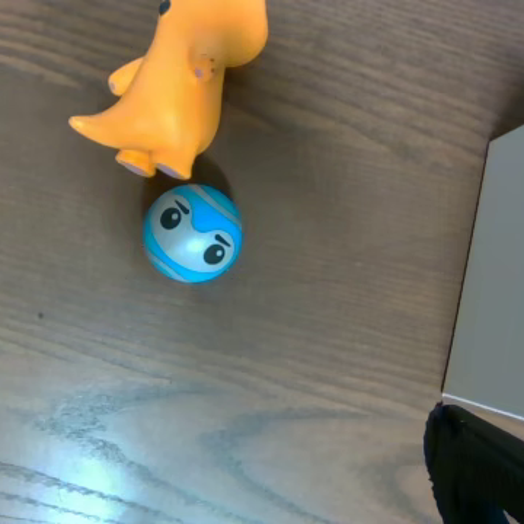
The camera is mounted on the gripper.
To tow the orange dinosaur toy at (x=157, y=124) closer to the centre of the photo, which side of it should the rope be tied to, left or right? right
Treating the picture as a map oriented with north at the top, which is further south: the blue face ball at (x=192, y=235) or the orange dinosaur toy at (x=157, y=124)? the blue face ball
